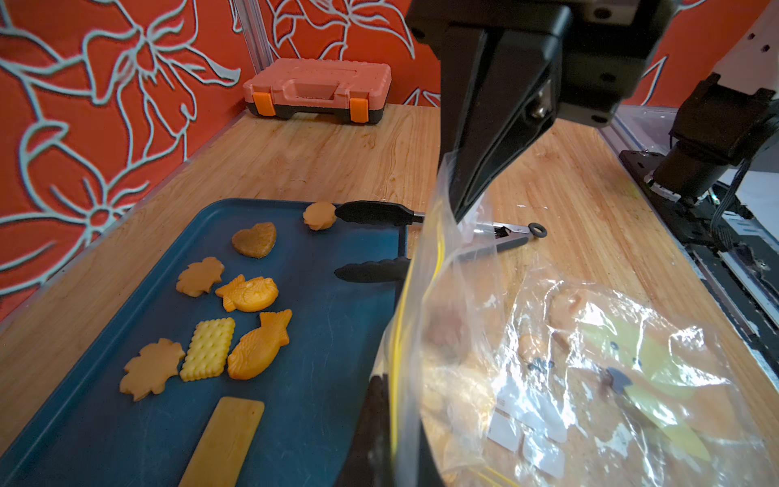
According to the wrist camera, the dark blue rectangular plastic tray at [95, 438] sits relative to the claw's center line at 0.13m down.
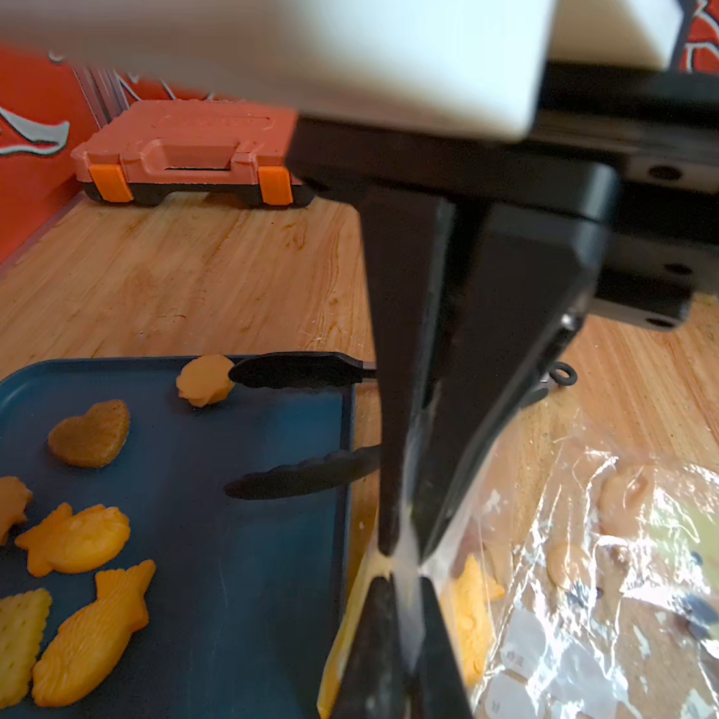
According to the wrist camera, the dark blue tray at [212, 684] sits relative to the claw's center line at 0.14m down.
